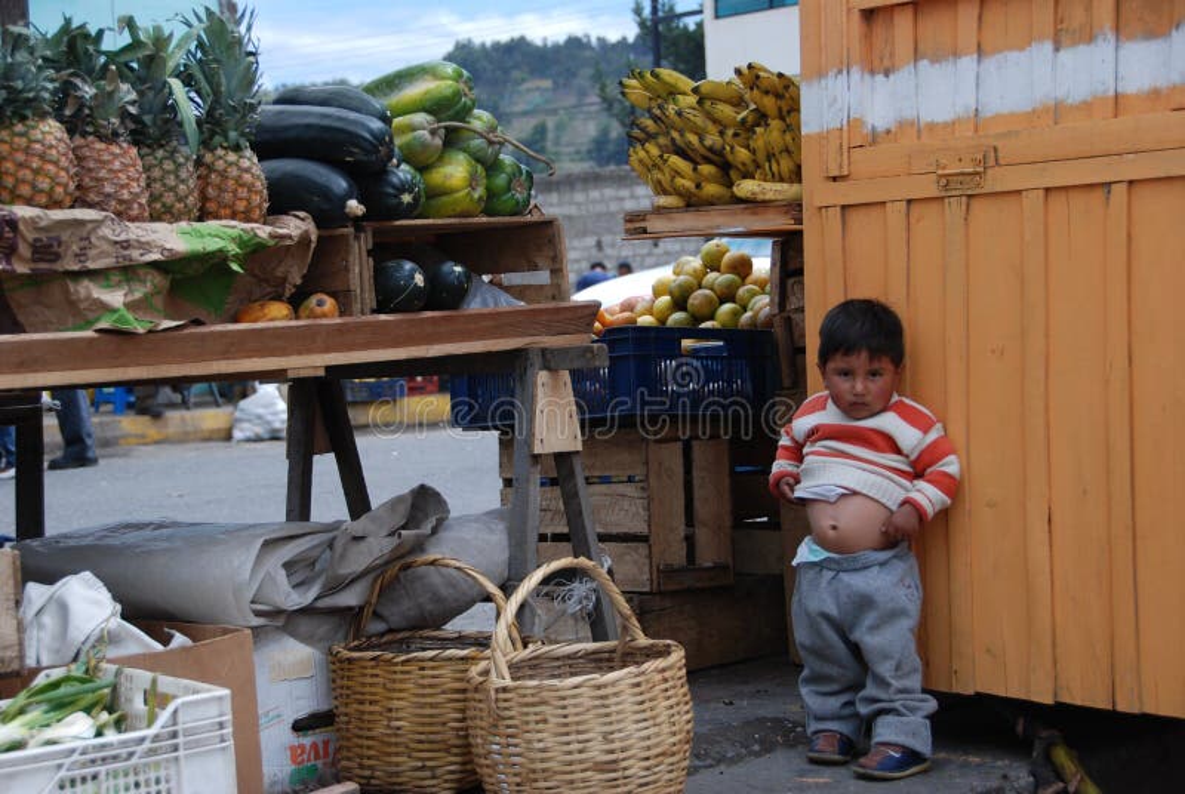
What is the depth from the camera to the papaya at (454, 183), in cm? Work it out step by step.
Edges: (453, 149), (453, 218)
Actual size across the view ≈ 20.9 cm
Apparent size = 218 - 149 = 69 px
Focal length ≈ 1430 px
Depth = focal length × actual size / apparent size = 1430 × 20.9 / 69 = 433.1 cm
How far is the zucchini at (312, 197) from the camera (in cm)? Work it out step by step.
Edges: (265, 178), (364, 207)
Actual size across the view ≈ 28.0 cm
Apparent size = √((364 - 265)² + (207 - 178)²) = 103 px
Depth = focal length × actual size / apparent size = 1430 × 28.0 / 103 = 388.7 cm
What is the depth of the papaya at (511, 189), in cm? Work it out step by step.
Edges: (507, 154), (507, 216)
Actual size across the view ≈ 19.6 cm
Apparent size = 216 - 154 = 62 px
Depth = focal length × actual size / apparent size = 1430 × 19.6 / 62 = 452.1 cm
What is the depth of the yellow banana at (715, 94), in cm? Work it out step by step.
Edges: (692, 88), (745, 97)
Actual size across the view ≈ 21.0 cm
Apparent size = √((745 - 692)² + (97 - 88)²) = 54 px
Depth = focal length × actual size / apparent size = 1430 × 21.0 / 54 = 556.1 cm
